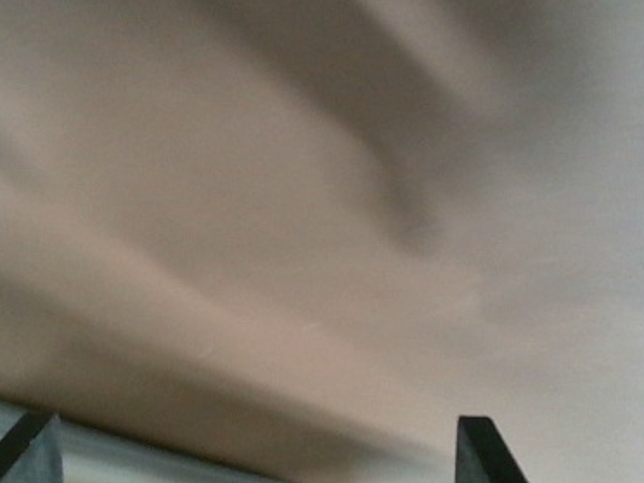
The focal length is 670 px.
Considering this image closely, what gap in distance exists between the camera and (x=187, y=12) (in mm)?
110

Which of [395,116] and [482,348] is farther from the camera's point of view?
[482,348]

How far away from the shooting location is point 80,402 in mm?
348

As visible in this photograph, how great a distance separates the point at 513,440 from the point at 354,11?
0.738ft

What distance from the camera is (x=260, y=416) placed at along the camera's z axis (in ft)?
1.03

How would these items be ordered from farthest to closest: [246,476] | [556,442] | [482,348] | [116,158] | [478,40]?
[246,476], [556,442], [482,348], [116,158], [478,40]

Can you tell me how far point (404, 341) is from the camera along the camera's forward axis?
214mm

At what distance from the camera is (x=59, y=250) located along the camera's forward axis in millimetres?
196

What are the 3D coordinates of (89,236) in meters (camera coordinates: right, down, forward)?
(-0.065, -0.002, 0.185)

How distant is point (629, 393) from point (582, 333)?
0.159 feet

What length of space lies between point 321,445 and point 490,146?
24.8cm

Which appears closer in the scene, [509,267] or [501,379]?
[509,267]

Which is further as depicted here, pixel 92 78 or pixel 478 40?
pixel 92 78

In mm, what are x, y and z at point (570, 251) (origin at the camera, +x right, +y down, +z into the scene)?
(57, 2, 155)

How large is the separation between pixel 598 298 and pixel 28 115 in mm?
142

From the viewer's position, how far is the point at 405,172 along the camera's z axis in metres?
0.14

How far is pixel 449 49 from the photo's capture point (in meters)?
0.11

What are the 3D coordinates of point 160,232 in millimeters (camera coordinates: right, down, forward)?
(-43, -2, 177)

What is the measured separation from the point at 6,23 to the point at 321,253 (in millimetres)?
91

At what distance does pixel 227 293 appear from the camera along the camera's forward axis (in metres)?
0.20

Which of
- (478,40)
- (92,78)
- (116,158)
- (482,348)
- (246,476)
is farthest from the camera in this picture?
(246,476)

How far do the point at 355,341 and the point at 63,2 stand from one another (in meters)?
0.14

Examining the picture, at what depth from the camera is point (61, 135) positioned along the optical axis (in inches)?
5.74
